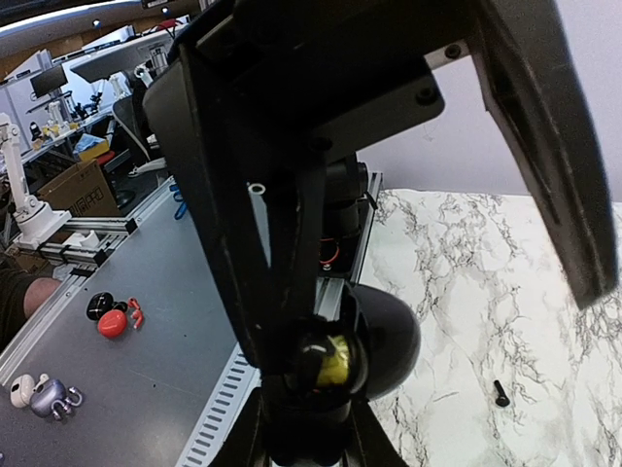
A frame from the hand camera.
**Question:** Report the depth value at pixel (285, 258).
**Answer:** approx. 8.7 centimetres

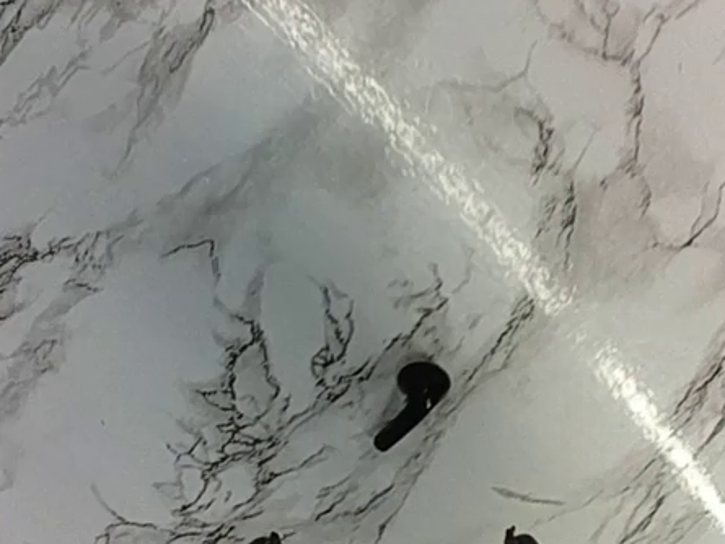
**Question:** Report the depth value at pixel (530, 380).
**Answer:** approx. 16.4 centimetres

